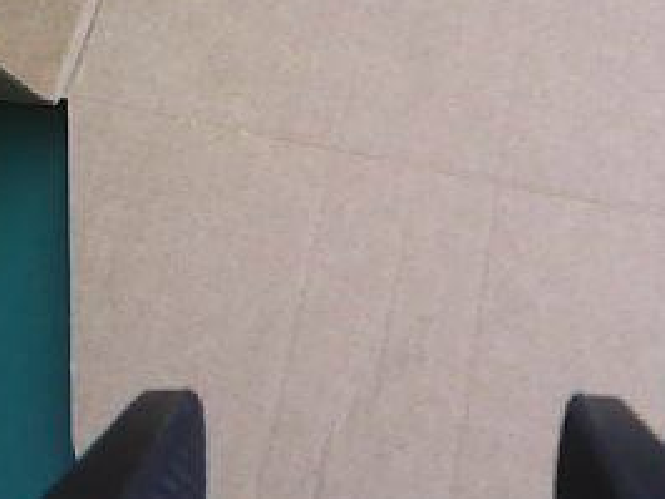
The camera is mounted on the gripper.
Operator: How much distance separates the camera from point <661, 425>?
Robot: 29.7 cm.
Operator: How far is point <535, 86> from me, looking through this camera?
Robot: 33.9 cm.
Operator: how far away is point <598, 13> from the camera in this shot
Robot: 34.9 cm.
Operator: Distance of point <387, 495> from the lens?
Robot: 29.0 cm.
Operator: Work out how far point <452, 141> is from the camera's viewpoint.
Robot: 33.1 cm.
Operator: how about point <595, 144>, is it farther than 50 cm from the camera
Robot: Nope.
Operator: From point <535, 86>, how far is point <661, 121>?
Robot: 3.5 cm.
